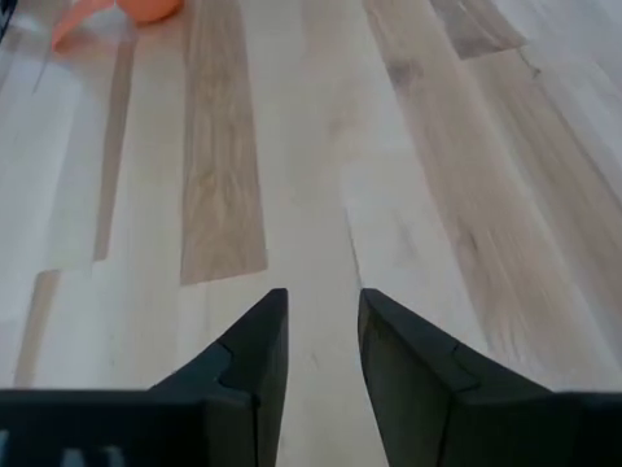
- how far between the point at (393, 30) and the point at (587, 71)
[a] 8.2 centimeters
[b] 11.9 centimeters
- [b] 11.9 centimeters
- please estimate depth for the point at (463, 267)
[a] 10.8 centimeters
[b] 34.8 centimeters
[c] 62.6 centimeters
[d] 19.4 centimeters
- [d] 19.4 centimeters
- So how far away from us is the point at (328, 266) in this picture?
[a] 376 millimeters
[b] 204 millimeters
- [b] 204 millimeters
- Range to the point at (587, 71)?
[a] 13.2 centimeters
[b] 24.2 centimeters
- [b] 24.2 centimeters
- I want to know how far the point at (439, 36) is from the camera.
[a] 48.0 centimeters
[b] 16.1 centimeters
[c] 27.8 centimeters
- [c] 27.8 centimeters
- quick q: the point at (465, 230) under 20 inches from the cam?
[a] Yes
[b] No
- [a] Yes
